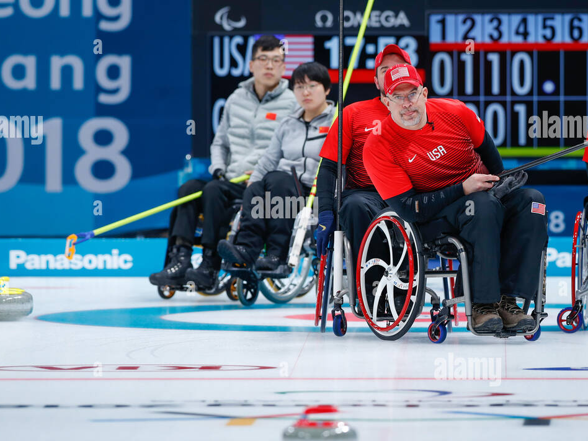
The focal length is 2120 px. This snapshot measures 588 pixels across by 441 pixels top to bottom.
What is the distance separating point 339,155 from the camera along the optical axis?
822cm

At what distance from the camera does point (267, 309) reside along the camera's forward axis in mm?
11004

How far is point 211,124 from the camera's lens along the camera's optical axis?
15887 mm

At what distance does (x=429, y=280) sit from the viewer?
45.1 ft

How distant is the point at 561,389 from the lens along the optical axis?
5902mm

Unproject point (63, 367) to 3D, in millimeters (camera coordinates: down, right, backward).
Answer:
(480, -752, -6927)

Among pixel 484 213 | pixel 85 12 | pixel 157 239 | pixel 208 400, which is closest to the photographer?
pixel 208 400

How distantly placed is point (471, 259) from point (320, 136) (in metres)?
3.21

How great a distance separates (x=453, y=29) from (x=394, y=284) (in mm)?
8242

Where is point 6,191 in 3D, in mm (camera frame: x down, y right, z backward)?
(-247, -2493, -18414)

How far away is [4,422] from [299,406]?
80 centimetres

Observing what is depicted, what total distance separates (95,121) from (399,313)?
10.6 meters

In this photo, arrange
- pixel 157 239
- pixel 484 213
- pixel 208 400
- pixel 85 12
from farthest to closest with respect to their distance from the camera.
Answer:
pixel 85 12
pixel 157 239
pixel 484 213
pixel 208 400

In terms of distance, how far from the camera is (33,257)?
50.7ft

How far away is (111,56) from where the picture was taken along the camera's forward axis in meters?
18.3

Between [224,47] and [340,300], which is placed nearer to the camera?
[340,300]

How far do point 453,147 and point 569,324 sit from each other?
4.03ft

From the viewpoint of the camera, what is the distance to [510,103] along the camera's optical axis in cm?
1576

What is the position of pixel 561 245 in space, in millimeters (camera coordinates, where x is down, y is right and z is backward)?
(179, 1929, -15320)

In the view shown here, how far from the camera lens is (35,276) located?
606 inches

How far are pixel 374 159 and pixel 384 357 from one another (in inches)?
40.1

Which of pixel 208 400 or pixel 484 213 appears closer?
pixel 208 400

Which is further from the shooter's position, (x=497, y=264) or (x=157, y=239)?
(x=157, y=239)
